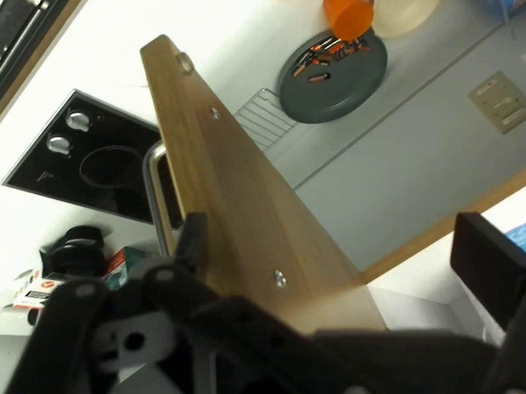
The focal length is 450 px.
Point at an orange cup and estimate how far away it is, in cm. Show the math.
Location: (346, 8)
Opposite edges: (327, 20), (372, 8)
Apparent span = sqrt((372 - 327)^2 + (20 - 8)^2) = 47 px
True span: about 8.2 cm
Distance from the camera = focal length * true span / apparent span = 450 * 8.2 / 47 = 78.5 cm
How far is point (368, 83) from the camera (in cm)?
102.8
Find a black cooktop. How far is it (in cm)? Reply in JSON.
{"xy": [78, 168], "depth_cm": 100.6}
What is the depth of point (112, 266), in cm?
129.5
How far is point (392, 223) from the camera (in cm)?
95.6
